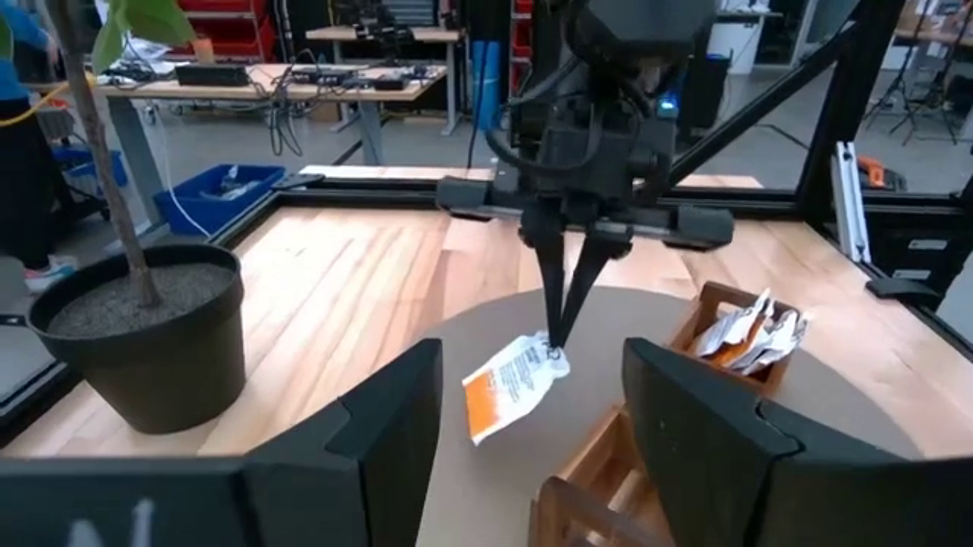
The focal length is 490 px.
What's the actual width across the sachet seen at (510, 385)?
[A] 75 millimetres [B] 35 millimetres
A
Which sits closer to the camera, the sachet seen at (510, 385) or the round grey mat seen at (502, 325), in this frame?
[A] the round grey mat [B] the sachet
B
